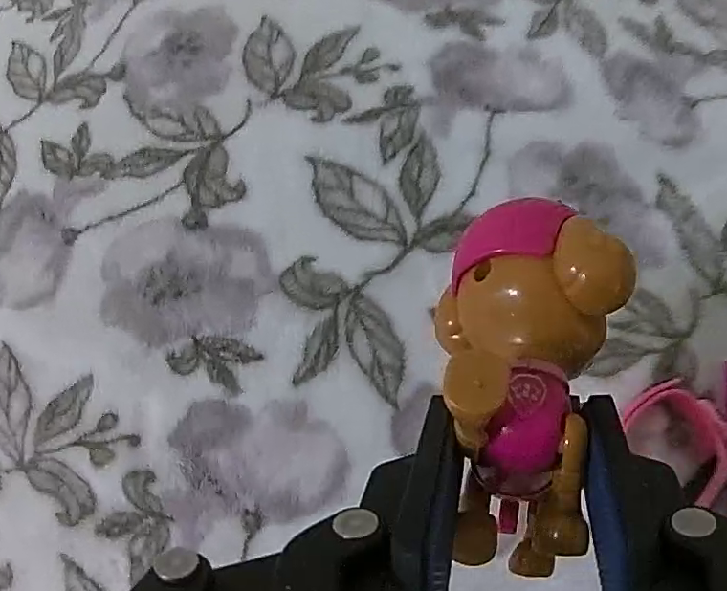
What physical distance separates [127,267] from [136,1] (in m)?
0.16

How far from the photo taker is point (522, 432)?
0.335 ft

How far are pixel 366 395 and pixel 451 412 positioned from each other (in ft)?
0.35

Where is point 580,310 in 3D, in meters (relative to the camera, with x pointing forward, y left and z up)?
(0.108, -0.041, -0.003)

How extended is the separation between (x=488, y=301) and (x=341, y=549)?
58mm

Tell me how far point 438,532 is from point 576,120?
0.708ft

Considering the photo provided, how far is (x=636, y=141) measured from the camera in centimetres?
24.0

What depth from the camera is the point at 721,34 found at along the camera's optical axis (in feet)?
0.86

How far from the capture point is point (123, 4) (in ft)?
0.93

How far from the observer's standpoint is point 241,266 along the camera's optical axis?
0.748ft

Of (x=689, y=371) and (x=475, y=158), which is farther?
(x=475, y=158)

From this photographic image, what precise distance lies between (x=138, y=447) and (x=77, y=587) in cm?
6.4

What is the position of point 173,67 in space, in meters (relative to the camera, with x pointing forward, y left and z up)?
(0.265, 0.099, 0.108)

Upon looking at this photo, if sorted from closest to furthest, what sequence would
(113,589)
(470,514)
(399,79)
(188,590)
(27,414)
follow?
(188,590)
(470,514)
(113,589)
(27,414)
(399,79)

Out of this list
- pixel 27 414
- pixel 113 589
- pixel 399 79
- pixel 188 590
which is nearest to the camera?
pixel 188 590

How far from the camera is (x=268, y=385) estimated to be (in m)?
0.21

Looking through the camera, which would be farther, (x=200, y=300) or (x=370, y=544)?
(x=200, y=300)

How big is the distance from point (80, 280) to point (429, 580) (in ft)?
0.68

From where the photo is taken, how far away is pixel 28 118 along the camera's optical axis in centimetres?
26.1

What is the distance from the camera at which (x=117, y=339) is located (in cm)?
22.1

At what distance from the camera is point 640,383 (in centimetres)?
20.5

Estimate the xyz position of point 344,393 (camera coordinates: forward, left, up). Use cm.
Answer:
(21.0, 0.7, -3.5)

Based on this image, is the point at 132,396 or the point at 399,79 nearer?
the point at 132,396
